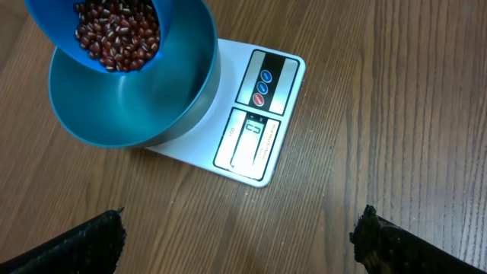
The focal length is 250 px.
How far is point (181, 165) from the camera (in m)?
0.29
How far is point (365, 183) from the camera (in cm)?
24.6
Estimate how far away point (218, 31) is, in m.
0.33
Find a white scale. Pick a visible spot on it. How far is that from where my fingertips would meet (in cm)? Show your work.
Where the fingertips would meet: pixel (241, 225), depth ≈ 9.5 cm
White scale: pixel (230, 144), depth ≈ 26.4 cm
Forward = object depth − fingertip depth = 26.4 − 9.5 = 16.9 cm
Right of the fingertips ≈ -1.3 cm
Down from the fingertips ≈ -2.6 cm
Total distance = √(forward² + right² + down²) = √(16.9² + (-1.3)² + (-2.6)²) = 17.1 cm
